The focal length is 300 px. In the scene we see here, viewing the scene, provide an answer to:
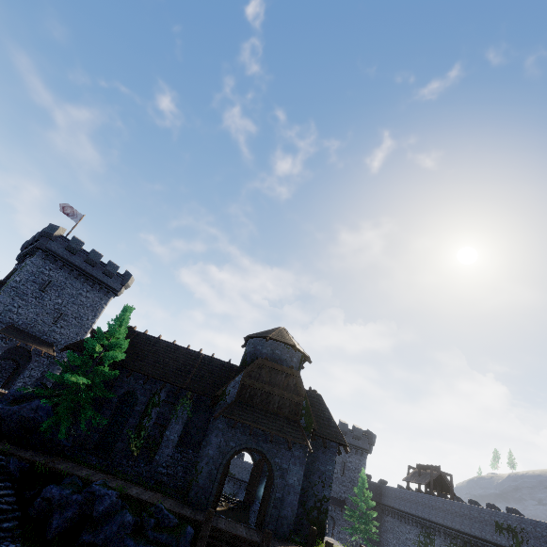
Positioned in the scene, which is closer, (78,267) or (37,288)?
(37,288)

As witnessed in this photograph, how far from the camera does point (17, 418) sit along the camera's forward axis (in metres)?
17.2

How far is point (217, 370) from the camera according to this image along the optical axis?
2461 centimetres

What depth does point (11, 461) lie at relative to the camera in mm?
14375

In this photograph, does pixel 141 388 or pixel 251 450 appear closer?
pixel 251 450

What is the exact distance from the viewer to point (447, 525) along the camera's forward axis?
3547 cm

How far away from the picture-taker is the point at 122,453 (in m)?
20.2

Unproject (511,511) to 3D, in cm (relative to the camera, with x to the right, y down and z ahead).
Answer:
(2543, 2548, 3328)

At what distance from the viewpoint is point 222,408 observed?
1977 centimetres

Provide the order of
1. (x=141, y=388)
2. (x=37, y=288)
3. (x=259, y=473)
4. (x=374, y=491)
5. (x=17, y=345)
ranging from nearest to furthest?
(x=141, y=388), (x=259, y=473), (x=17, y=345), (x=37, y=288), (x=374, y=491)

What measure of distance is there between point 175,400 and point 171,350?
420cm

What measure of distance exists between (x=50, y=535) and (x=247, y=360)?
15.4 metres

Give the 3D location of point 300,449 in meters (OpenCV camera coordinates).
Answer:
(1.69, 11.07, 19.29)

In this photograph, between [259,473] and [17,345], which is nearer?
[259,473]

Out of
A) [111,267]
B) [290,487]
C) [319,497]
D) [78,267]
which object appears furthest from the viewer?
[111,267]

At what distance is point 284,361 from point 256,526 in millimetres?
10583

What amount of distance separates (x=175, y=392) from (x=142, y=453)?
4.16 metres

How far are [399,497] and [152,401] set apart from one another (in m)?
43.6

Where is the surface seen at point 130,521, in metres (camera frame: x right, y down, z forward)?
(-6.15, 10.63, 13.16)

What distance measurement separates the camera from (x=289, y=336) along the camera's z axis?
89.7 feet

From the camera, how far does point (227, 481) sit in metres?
50.0

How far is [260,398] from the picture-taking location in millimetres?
20478

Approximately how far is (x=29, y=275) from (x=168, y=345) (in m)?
20.7
